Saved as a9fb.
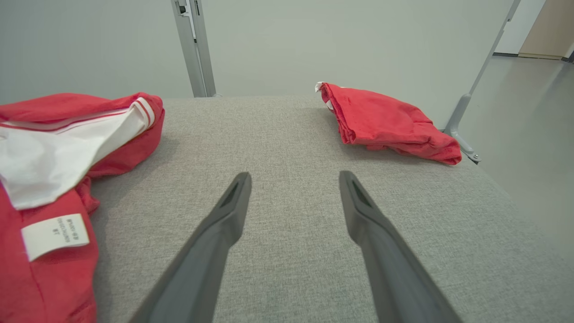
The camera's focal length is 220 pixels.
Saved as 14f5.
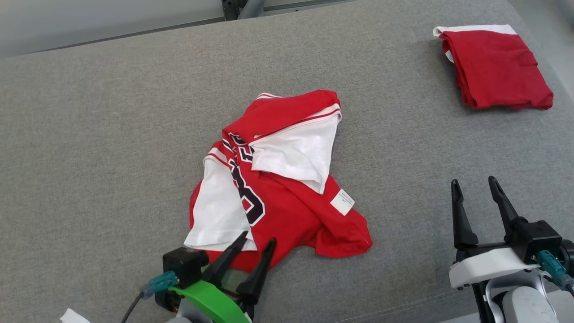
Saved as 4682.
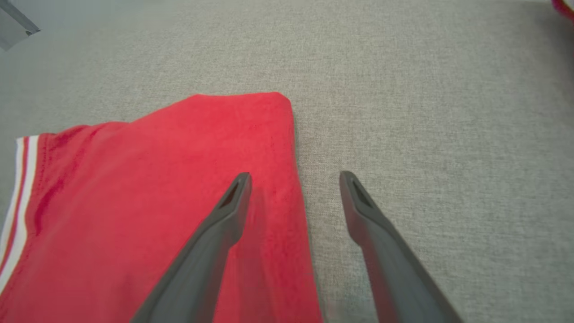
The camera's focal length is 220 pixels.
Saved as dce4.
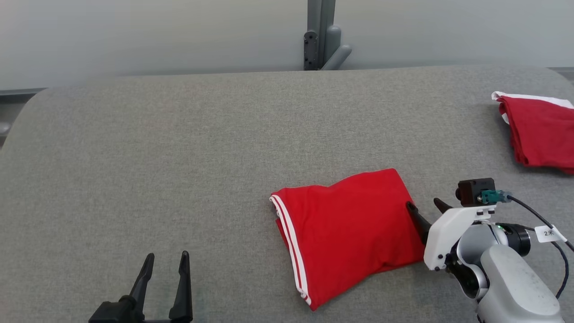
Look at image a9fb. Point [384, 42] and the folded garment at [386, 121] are five hundred forty-one millimetres apart.
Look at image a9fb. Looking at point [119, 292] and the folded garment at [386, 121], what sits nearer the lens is point [119, 292].
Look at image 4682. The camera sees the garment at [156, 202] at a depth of one hundred forty-one millimetres.
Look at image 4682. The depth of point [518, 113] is one hundred thirty-nine millimetres.
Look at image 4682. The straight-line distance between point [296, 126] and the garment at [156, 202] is one hundred six millimetres.
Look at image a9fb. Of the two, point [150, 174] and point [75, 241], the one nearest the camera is point [75, 241].
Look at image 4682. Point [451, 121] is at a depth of one hundred forty-four millimetres.
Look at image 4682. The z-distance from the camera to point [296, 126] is one hundred sixty-one millimetres.
